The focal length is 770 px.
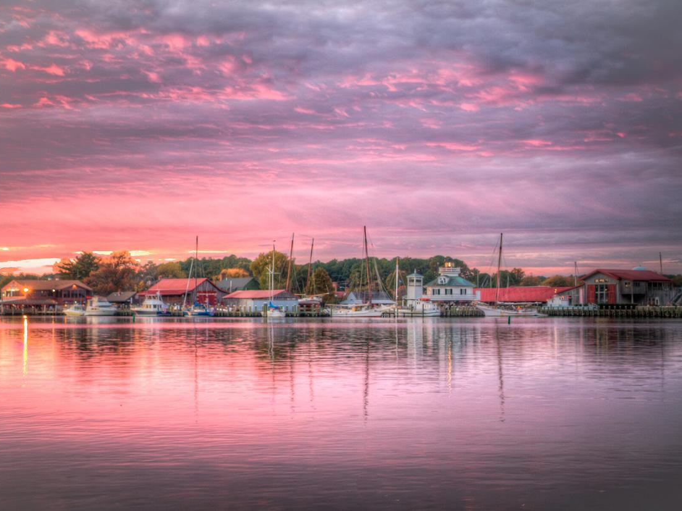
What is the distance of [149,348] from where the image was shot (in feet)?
173

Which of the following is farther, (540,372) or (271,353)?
(271,353)

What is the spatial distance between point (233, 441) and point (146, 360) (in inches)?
986

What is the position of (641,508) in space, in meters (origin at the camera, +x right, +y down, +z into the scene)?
(4.95, 4.17, 12.73)

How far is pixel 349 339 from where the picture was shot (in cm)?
6396

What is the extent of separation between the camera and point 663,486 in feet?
46.2

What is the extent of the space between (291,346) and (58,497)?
41296 mm

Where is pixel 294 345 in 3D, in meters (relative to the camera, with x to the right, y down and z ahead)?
(-3.38, 6.52, 56.17)

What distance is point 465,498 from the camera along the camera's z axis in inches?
522

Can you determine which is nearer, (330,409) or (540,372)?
(330,409)

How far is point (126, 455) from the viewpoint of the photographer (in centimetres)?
1671

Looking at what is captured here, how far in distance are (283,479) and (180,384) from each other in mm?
16851

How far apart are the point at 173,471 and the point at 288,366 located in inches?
902

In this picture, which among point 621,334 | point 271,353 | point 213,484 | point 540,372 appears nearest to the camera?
point 213,484

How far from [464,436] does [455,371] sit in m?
17.0

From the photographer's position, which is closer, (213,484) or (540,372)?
(213,484)

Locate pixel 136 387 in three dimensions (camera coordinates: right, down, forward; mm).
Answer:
(-7771, 5011, 29449)

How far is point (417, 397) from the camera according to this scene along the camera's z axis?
26.3 metres

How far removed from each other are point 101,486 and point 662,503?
9793 mm

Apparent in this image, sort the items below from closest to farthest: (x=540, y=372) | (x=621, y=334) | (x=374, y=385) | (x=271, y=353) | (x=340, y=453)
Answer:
(x=340, y=453), (x=374, y=385), (x=540, y=372), (x=271, y=353), (x=621, y=334)

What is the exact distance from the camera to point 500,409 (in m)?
23.6

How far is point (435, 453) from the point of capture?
55.6 ft

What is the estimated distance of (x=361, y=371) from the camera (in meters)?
35.4
